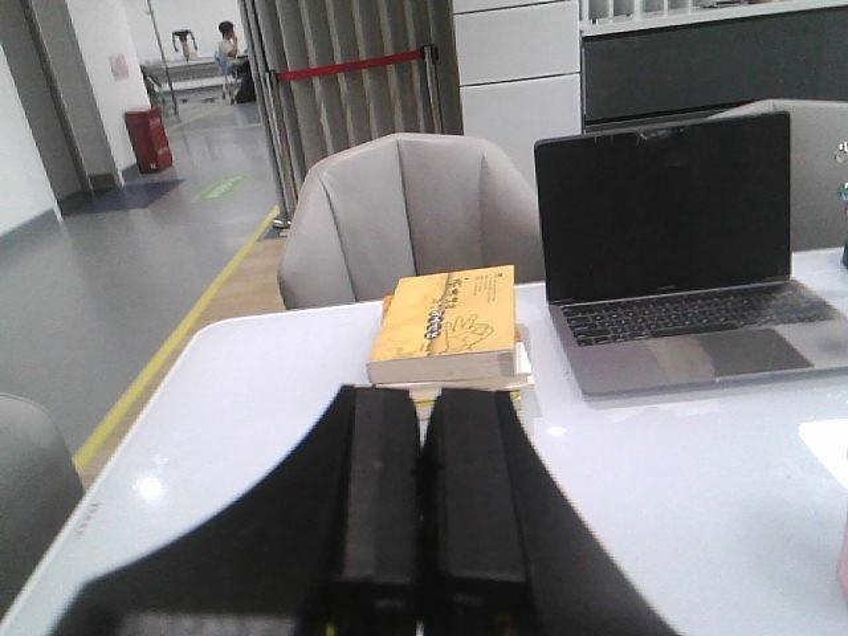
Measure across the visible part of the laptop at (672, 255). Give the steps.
True size ~ 29.5 cm
Edge pixels: (546, 272), (788, 241)
Size in the image = sqrt((788 - 546)**2 + (272 - 241)**2) = 244 px
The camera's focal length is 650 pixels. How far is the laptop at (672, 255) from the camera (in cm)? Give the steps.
Distance = focal length * true size / size in the image = 650 * 29.5 / 244 = 78.6 cm
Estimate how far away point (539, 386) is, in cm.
67.6
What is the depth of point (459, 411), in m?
0.106
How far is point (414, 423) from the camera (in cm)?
10.6
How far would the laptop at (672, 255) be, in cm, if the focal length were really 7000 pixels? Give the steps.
Distance = focal length * true size / size in the image = 7000 * 29.5 / 244 = 846.3 cm
